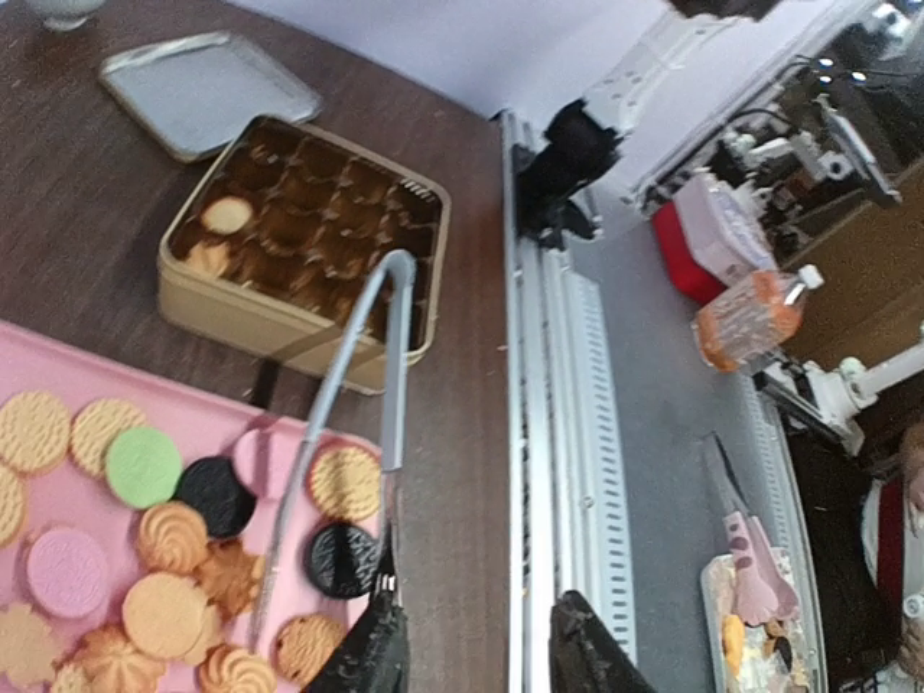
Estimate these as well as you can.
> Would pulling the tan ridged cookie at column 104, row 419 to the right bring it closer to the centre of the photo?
Yes.
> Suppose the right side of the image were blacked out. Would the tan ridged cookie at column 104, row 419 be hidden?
No.
